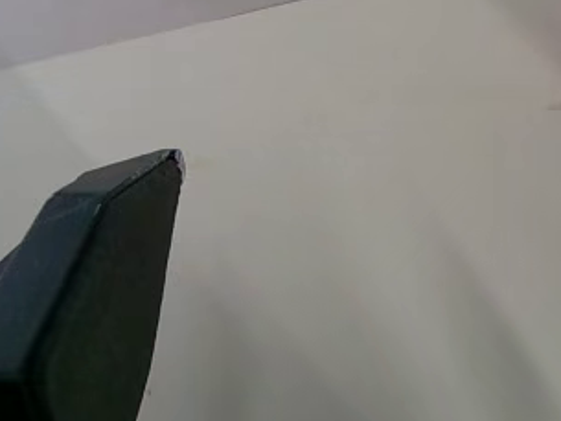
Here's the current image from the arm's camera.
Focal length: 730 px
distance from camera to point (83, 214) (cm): 7.7
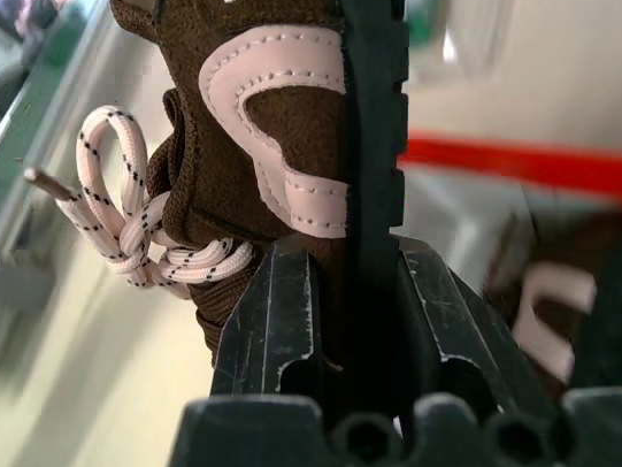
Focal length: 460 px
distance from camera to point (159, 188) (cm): 12.1
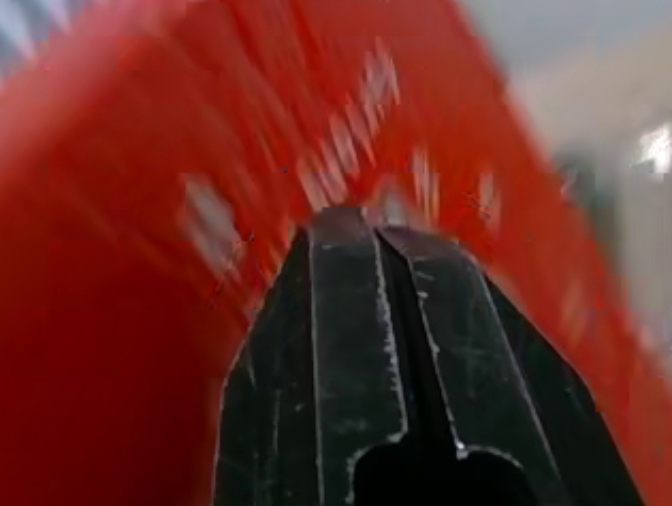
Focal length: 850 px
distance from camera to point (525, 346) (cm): 7.4
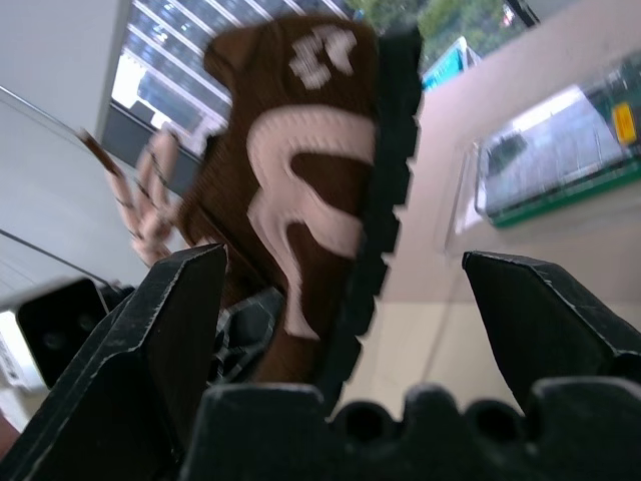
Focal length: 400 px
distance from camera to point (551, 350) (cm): 7.0
